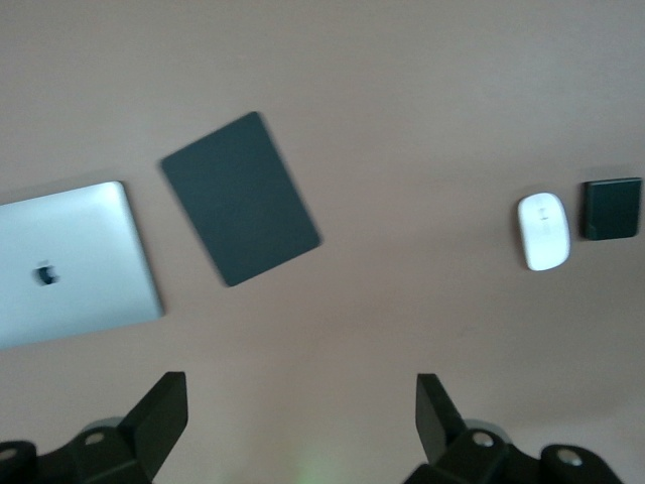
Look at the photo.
What's the real length of the white mouse at (x=540, y=211), longest dimension? -> close to 11.1 cm
Any idea how wide the white mouse at (x=540, y=211) is? -> Probably around 6.3 cm.
Quick one: depth of the silver laptop at (x=75, y=272)? -> 57.3 cm from the camera.
What distance separates the white mouse at (x=540, y=211) from the camera? -> About 53.6 cm from the camera.
